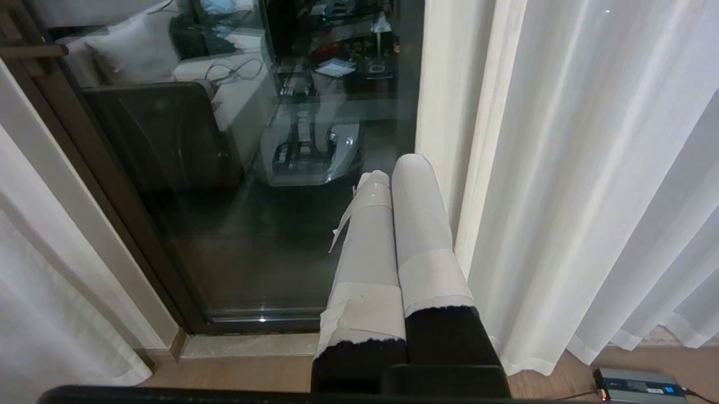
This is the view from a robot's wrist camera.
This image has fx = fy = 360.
Looking through the camera, the spot at (541, 308) is about 893 millimeters away.
From the lens, the spot at (537, 192) is about 763 millimeters away.
The range from the camera to the spot at (132, 233) is 995 millimeters.
The camera depth at the spot at (579, 280) is 832 millimeters.
